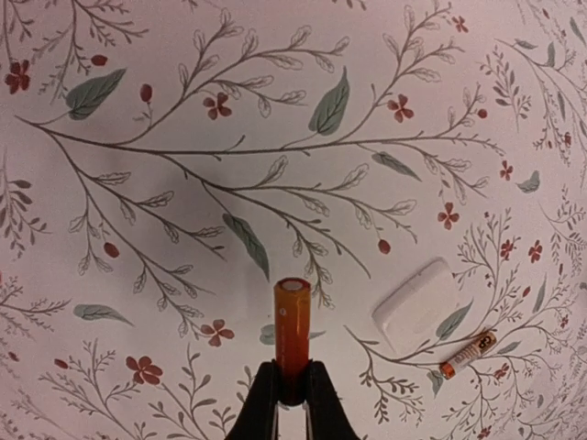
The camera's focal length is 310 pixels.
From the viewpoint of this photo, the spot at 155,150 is 124 millimeters away.
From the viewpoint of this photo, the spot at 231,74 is 126 millimeters away.
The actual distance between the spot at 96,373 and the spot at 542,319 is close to 311 millimeters.
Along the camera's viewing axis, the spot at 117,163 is 122 millimeters out.
